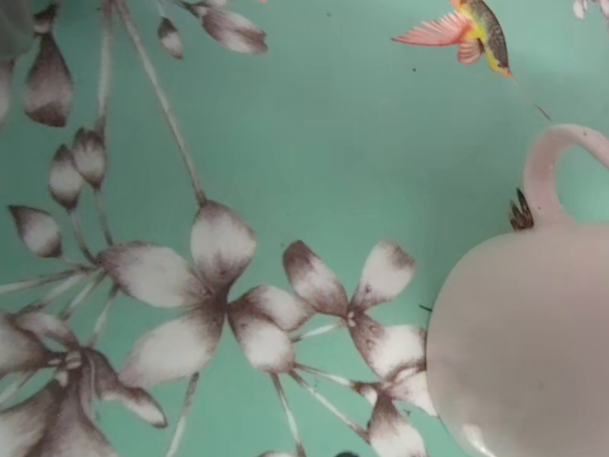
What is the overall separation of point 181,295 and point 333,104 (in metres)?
0.072

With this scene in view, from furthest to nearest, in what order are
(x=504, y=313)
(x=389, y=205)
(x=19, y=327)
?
(x=389, y=205), (x=19, y=327), (x=504, y=313)

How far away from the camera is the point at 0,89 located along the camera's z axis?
0.168m

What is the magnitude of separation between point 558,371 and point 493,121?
0.110 meters

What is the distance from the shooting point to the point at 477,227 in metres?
0.191

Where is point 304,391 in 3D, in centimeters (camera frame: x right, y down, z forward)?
(0.2, 4.7, 17.3)

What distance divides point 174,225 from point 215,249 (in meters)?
0.013

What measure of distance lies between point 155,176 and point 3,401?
0.060 metres

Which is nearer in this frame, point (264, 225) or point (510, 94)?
point (264, 225)

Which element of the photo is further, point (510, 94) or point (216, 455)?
point (510, 94)

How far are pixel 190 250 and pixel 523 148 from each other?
0.416 feet

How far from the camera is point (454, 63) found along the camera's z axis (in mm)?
196

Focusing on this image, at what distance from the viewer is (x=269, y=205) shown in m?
0.177

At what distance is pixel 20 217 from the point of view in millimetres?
166

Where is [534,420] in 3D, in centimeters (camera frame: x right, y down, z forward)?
(5.8, 4.7, 12.5)

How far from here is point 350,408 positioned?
0.575 ft

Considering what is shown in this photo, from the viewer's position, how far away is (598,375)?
0.351 feet

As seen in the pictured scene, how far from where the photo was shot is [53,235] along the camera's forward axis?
0.166m

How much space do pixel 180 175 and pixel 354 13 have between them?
0.079 metres

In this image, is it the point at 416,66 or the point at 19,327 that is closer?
the point at 19,327

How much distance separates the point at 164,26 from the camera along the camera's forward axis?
17.7 centimetres

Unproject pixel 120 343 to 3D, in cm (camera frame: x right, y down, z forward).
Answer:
(-4.4, 2.8, 16.6)

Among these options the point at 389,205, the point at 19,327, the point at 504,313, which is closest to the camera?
the point at 504,313
